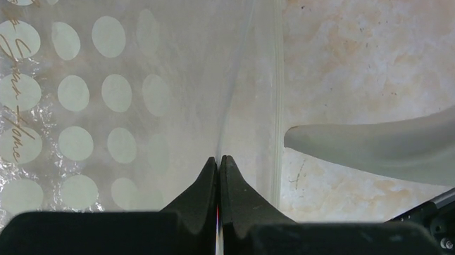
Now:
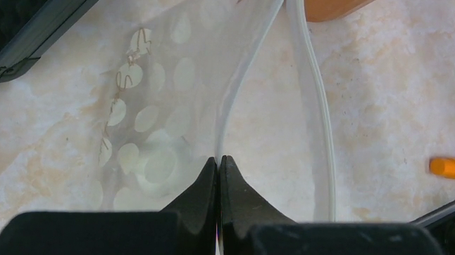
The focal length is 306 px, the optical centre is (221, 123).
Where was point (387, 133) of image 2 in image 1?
[420, 91]
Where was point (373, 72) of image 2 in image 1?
[407, 12]
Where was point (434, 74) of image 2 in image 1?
out of view
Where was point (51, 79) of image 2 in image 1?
out of view
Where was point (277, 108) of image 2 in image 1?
[282, 65]
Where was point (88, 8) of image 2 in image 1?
out of view
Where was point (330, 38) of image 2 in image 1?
out of view
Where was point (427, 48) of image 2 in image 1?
out of view
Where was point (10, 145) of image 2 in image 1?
out of view
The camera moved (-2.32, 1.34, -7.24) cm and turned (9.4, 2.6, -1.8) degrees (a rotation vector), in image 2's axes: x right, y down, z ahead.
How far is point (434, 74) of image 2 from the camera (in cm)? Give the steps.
Match in image 1: out of view, so can't triangulate
Depth ≈ 47.5 cm
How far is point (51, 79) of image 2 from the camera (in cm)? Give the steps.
Match in image 1: out of view, so can't triangulate
Depth ≈ 32.3 cm
